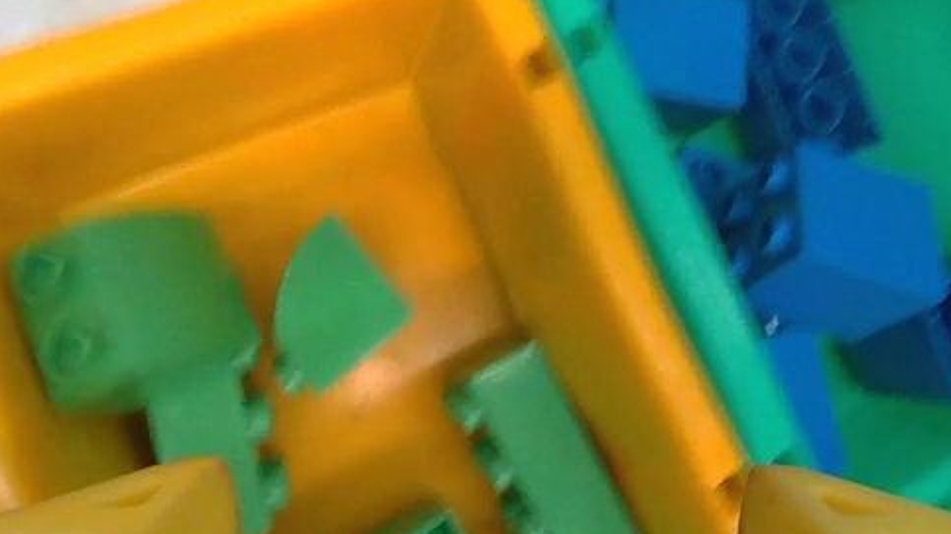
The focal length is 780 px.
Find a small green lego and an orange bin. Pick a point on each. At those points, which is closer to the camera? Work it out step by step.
Small green lego: pixel (341, 310), depth ≈ 17.7 cm
Orange bin: pixel (380, 83), depth ≈ 20.7 cm
Compare the depths: 17.7 < 20.7
Closer: small green lego
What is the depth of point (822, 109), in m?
0.23
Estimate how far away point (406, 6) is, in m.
0.16
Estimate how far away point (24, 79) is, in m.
0.13
